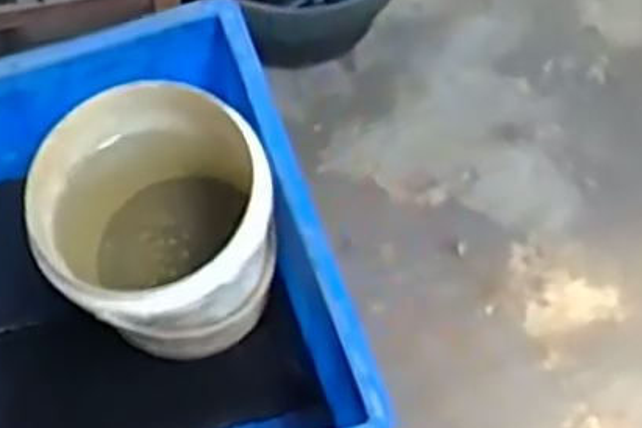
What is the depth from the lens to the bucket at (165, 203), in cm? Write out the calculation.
Edge pixels: (151, 80), (151, 356)
True size parallel to the image plane ≈ 19.1 cm
Size in the image = 356 − 80 = 276 px
Focal length ≈ 1030 px
Distance = focal length × true size ÷ size in the image = 1030 × 19.1 ÷ 276 = 71.3 cm
